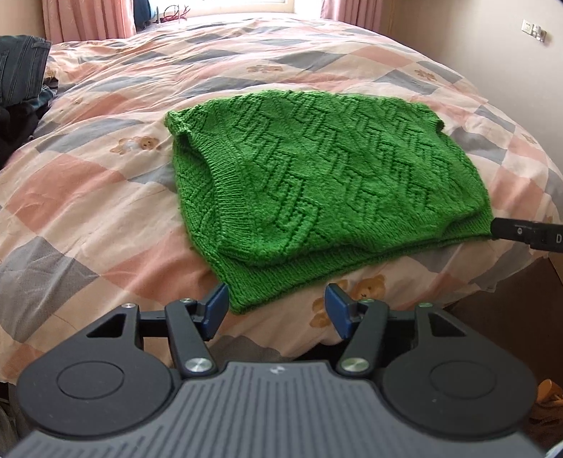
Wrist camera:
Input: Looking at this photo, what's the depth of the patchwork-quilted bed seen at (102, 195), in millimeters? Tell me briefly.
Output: The patchwork-quilted bed seen at (102, 195) lies at roughly 251 millimeters from the camera.
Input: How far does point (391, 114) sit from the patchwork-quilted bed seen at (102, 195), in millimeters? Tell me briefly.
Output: Between the patchwork-quilted bed seen at (102, 195) and point (391, 114), the distance is 408 millimeters.
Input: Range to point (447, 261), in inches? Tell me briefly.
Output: Point (447, 261) lies at roughly 9.9 inches from the camera.
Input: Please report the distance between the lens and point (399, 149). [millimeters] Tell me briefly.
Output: Measured from the camera, point (399, 149) is 292 millimeters away.
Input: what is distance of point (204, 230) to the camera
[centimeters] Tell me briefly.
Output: Along the camera's viewing axis, point (204, 230) is 21.6 centimeters out.
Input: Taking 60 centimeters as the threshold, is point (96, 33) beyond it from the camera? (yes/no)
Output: Yes.
